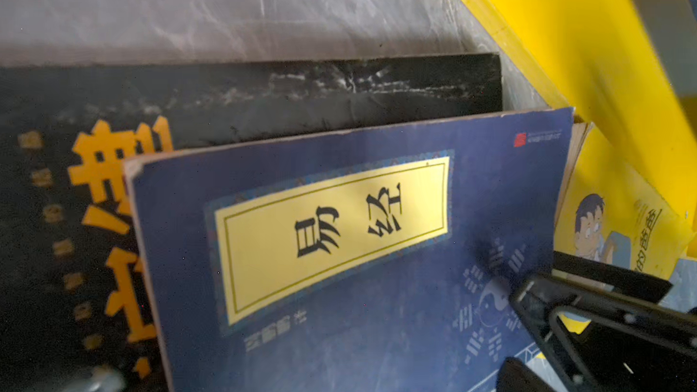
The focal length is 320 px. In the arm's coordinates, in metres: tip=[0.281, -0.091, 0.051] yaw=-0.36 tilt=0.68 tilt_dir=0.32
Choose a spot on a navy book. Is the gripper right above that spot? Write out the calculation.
Navy book: at (340, 348)
Going straight down, the gripper lands at: (316, 358)
Offset right in the picture ≈ 0.009 m
Offset up in the picture ≈ 0.000 m
Picture right, in the arm's axes = (cos(yaw), sin(yaw)) = (cos(-0.36), sin(-0.36)) = (0.936, -0.352)
Picture up, in the arm's axes = (-sin(yaw), cos(yaw)) = (0.352, 0.936)
Move = offset right * picture right + offset up * picture up = 0.009 * (0.936, -0.352) + 0.000 * (0.352, 0.936) = (0.008, -0.003) m
New position = tip + move = (0.281, -0.091) + (0.008, -0.003) = (0.289, -0.094) m
Length of the move = sqrt(0.008^2 + (-0.003)^2) = 0.009 m
Lined up (within 0.02 m)? 0.009 < 0.02, so yes
